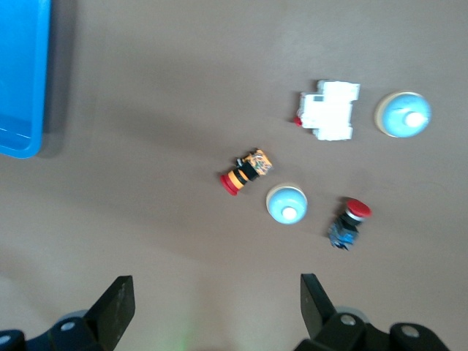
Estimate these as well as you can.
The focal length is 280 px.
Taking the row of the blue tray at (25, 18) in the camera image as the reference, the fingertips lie below it.
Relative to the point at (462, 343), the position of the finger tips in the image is higher.
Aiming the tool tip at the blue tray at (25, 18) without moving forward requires 10.4 in to the left and 9.6 in up.
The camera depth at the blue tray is 14.6 in.
